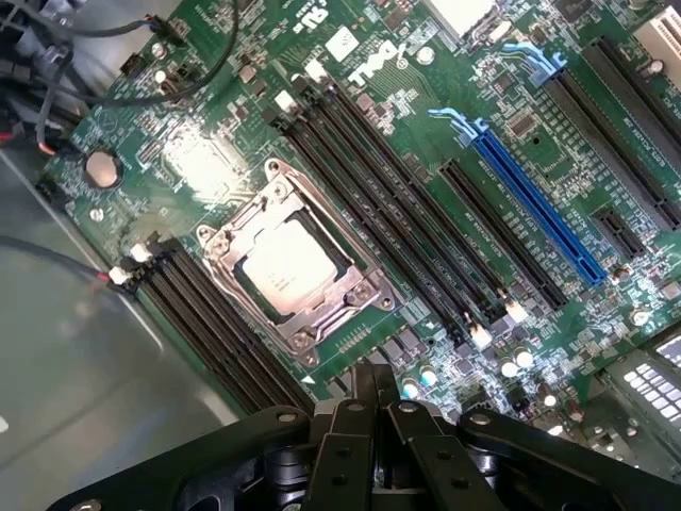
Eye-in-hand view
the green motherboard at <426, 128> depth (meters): 0.21
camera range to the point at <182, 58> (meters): 0.22
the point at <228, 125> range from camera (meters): 0.22
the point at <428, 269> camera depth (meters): 0.21
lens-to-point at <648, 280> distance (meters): 0.20
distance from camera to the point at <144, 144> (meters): 0.24
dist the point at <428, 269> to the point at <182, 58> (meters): 0.17
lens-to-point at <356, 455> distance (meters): 0.08
